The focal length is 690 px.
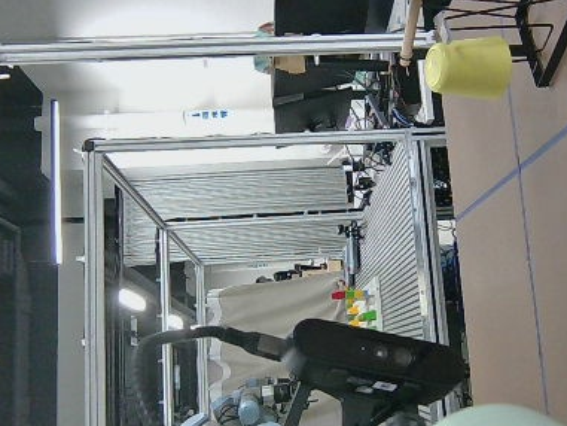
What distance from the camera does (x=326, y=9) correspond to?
91.68 inches

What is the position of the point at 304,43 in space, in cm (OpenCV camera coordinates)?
(4.3, -34.2, 140.5)

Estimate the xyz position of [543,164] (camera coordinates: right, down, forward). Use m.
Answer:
(0.344, -0.064, 0.886)

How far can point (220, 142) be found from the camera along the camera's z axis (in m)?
2.068

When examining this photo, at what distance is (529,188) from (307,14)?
154.0cm

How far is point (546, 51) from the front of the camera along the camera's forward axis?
2.773 feet

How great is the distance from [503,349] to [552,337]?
228mm

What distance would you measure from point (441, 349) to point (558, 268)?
592 mm

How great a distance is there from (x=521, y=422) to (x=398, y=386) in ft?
0.467

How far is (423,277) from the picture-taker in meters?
2.020

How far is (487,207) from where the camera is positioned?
115.0 centimetres

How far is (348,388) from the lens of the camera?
13.20 inches

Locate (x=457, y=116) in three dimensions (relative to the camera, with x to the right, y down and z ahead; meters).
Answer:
(0.339, -0.188, 1.323)

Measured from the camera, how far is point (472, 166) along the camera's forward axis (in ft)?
4.045

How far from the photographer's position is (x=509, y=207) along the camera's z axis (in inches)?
40.74

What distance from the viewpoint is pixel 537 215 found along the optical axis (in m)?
0.921

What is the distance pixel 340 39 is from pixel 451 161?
0.340 metres
